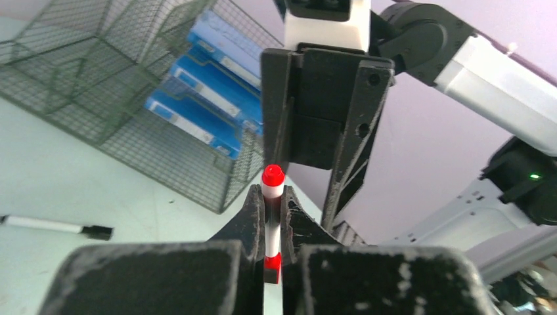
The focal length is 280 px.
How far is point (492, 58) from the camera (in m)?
0.254
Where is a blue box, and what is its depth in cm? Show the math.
Pixel: (182, 111)
Opposite edges: (155, 90), (240, 141)
Size in the image = sqrt((240 - 155)^2 + (141 - 90)^2) = 99 px
Actual size ≈ 15.3 cm
Depth = focal length * actual size / size in the image = 280 * 15.3 / 99 = 43.3 cm
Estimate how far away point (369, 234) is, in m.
0.776
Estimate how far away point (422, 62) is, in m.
0.243
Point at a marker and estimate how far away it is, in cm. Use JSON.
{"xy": [273, 176], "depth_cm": 11.6}
